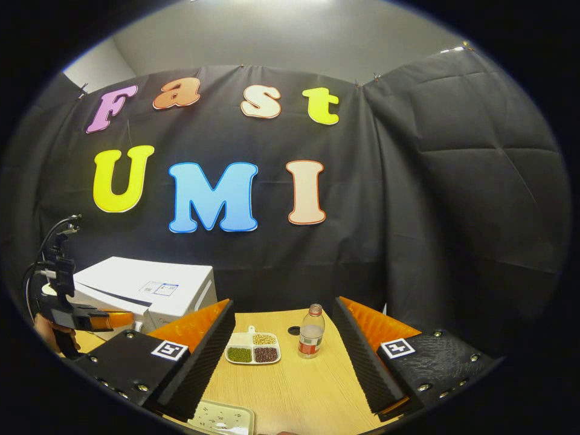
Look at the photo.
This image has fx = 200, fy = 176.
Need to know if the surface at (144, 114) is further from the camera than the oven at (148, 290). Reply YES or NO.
YES.

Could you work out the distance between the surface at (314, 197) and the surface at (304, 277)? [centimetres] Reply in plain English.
The distance is about 35.5 cm.

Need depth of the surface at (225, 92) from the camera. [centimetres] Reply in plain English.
I'd say 62.2 cm.

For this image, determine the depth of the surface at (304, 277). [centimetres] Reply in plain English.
Looks like 72.8 cm.

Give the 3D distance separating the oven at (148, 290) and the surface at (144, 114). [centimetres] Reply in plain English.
77.7 cm

